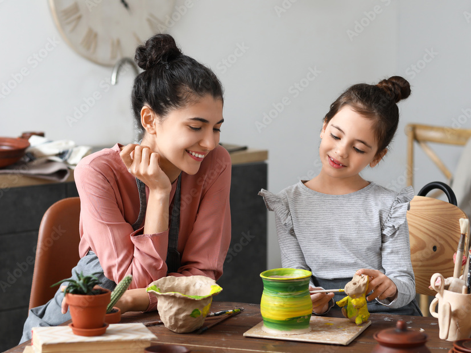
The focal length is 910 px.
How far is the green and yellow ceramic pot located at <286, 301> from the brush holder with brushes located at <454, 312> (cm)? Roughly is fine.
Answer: Approximately 30 cm
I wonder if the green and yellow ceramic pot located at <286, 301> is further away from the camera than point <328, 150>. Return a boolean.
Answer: False
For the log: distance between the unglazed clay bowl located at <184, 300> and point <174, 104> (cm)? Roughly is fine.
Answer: Approximately 53 cm
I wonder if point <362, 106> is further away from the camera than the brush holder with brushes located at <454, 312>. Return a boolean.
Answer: True
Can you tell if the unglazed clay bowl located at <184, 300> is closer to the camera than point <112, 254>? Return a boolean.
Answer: True
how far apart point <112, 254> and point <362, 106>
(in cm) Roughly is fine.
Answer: Approximately 64 cm
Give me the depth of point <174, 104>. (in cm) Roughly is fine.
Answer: Approximately 202 cm
